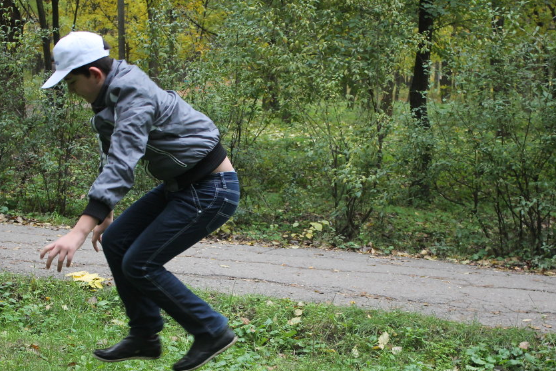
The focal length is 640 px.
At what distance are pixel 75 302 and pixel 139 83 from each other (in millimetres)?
3923

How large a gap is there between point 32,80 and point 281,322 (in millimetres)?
7661

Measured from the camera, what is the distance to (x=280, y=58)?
1078 cm

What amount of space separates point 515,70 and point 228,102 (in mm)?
4582

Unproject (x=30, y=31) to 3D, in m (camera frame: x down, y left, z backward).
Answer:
(-2.76, 4.45, -11.32)

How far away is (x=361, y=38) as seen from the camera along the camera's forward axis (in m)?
11.1

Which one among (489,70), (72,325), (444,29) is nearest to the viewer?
(72,325)

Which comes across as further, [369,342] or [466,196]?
[466,196]

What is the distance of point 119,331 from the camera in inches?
234

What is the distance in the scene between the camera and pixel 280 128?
449 inches

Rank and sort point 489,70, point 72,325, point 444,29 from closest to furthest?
point 72,325, point 489,70, point 444,29

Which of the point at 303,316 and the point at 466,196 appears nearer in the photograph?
the point at 303,316

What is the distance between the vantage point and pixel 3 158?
1137cm

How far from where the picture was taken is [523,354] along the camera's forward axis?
6.15 metres

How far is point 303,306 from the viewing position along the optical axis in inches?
269

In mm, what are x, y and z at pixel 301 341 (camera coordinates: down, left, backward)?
(1508, -232, -6145)

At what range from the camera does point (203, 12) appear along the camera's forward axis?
2393cm

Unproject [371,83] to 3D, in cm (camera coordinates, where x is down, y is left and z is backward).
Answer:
(-171, -157, -1097)

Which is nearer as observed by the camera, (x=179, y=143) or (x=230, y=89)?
(x=179, y=143)

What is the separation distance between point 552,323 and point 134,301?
504 cm

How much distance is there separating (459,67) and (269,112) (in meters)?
3.18

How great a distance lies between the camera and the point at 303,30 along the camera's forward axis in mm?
11085

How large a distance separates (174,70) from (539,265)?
6.67 meters
